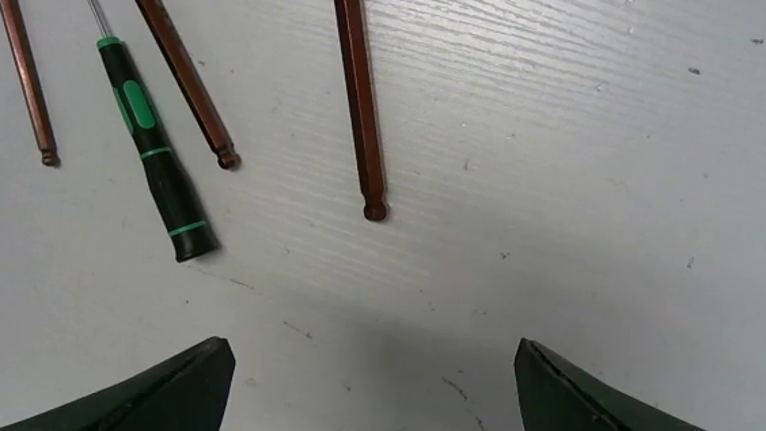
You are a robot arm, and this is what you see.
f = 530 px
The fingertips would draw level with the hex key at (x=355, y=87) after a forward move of 115 mm.
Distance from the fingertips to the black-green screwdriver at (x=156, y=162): 145 mm.
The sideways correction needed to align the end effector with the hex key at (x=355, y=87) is 11 mm to the left.
